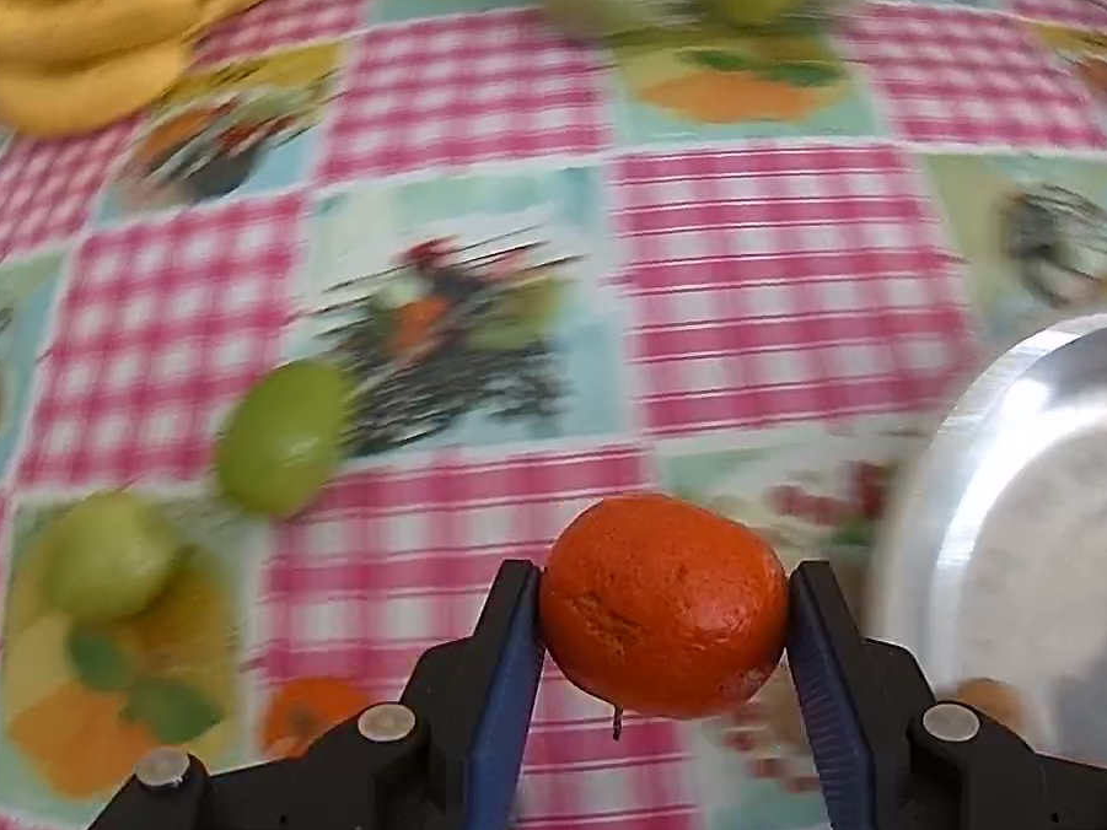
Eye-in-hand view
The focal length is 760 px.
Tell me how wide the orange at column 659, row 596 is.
3.7 centimetres
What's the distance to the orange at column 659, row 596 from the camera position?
10.4 centimetres
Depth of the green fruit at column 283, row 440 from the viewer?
19.8 centimetres
